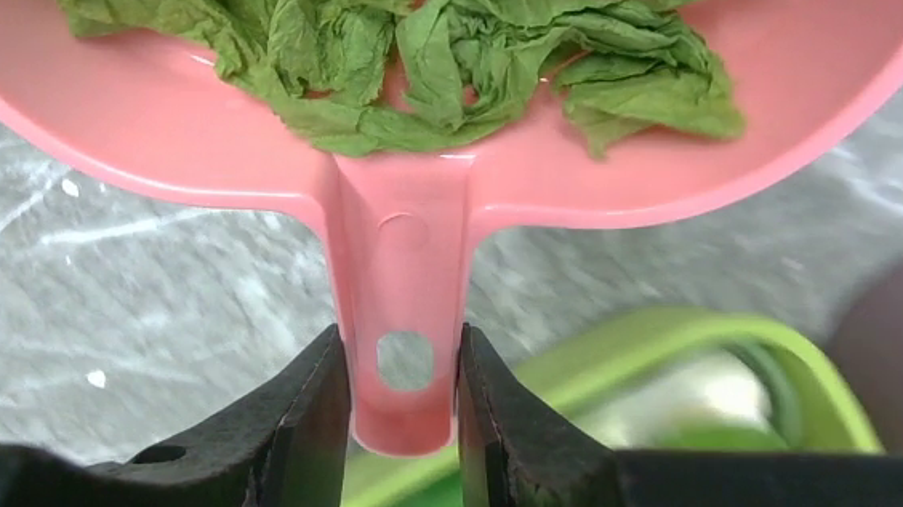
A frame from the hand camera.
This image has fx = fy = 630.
In pixel coordinates where y counts downward from the top row, which of the handle or the pink dustpan has the larger y value? the handle
To stop the pink dustpan from being pushed sideways into the handle, which side of the pink dustpan should a stopper go on, left or right, as the camera sees it? left
If the handle slid into the pink dustpan, which way would the pink dustpan get knocked from the camera's view, left or right? right
